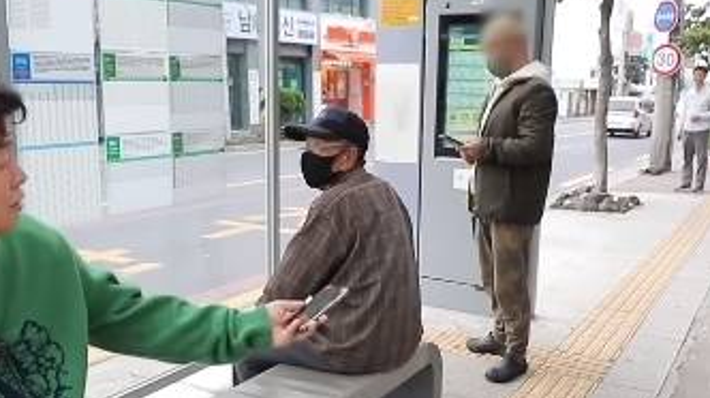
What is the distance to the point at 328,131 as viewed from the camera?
8.88ft

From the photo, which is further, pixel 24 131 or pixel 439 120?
pixel 439 120

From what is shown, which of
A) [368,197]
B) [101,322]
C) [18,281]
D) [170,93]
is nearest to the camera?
[18,281]

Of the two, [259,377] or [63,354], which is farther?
[259,377]

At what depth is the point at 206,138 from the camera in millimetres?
3721

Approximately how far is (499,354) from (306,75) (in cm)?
2163

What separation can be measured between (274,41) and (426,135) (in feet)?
4.84

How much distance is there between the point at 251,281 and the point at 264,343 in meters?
4.40

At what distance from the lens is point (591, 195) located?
980cm

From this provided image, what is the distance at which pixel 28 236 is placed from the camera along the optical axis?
5.46 feet

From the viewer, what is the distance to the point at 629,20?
35.1 meters

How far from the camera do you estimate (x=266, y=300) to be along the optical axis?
2.80 meters

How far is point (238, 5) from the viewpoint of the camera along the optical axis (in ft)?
15.1

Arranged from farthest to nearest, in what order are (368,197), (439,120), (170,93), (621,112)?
1. (621,112)
2. (439,120)
3. (170,93)
4. (368,197)

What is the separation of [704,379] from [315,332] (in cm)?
246

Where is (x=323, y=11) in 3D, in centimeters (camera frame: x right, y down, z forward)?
(-97, -583, 2518)

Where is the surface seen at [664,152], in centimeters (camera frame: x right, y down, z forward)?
(546, -80, 1407)

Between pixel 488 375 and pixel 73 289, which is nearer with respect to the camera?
pixel 73 289

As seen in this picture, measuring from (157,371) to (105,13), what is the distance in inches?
73.1

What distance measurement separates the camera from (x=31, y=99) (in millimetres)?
2808

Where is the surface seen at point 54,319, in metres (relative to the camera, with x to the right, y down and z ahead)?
(-0.63, 0.25, 1.63)

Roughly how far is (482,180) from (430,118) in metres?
1.02

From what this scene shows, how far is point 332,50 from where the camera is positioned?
84.2 ft
